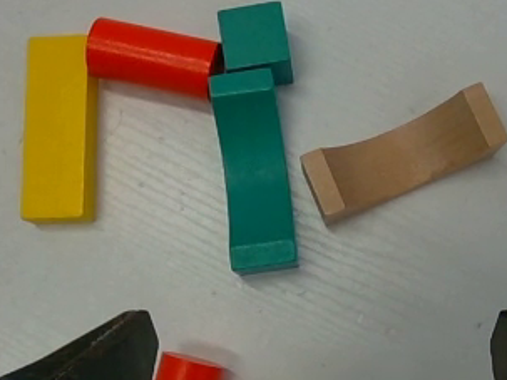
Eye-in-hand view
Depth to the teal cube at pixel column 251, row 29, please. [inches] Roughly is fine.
Approximately 10 in
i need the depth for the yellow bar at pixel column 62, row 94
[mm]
Approximately 260 mm
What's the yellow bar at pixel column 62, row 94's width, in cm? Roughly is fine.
Approximately 3 cm
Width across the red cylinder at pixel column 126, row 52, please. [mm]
Approximately 21 mm
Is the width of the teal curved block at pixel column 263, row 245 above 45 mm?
No
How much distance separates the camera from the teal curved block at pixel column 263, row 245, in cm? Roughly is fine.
Approximately 24 cm
